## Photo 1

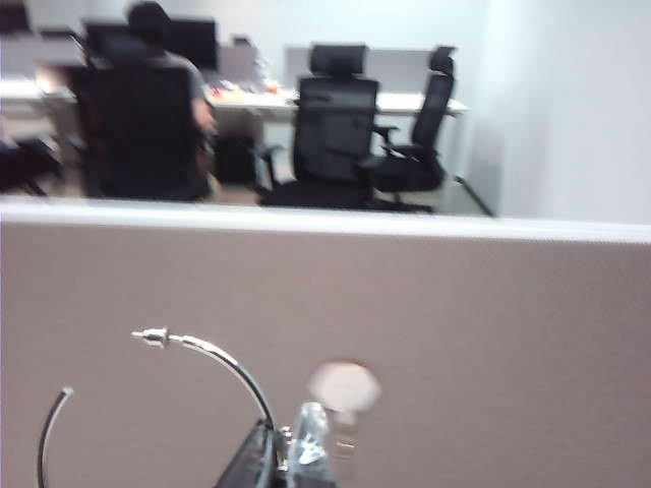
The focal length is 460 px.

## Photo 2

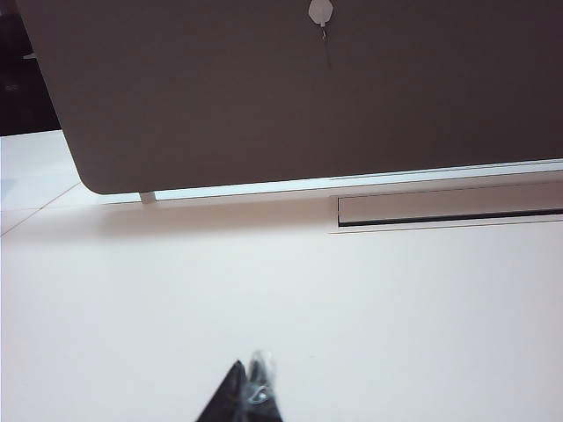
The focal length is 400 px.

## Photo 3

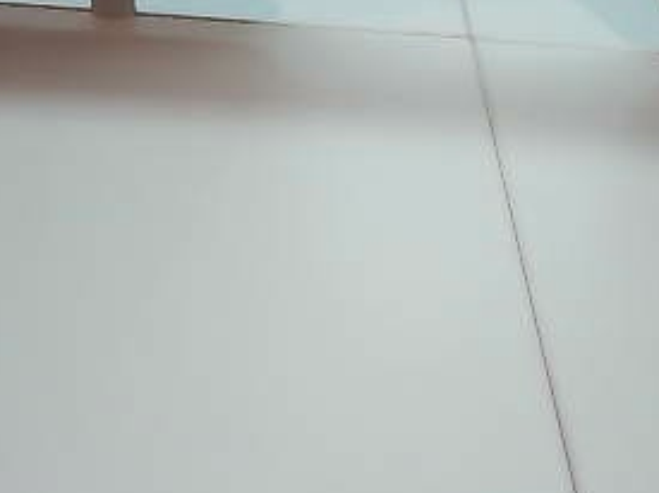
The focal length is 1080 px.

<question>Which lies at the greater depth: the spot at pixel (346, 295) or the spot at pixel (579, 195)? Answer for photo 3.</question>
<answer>spot at pixel (579, 195)</answer>
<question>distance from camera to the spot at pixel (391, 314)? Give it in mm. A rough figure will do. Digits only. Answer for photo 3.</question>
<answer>388</answer>
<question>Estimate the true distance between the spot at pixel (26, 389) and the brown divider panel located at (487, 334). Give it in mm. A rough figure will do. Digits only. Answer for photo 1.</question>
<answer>238</answer>
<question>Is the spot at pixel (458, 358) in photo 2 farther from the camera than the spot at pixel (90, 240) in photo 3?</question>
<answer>no</answer>
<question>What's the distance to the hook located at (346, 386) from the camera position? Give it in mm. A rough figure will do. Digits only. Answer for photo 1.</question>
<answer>242</answer>
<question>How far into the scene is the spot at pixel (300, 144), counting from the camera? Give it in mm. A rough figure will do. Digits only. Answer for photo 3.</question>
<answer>497</answer>
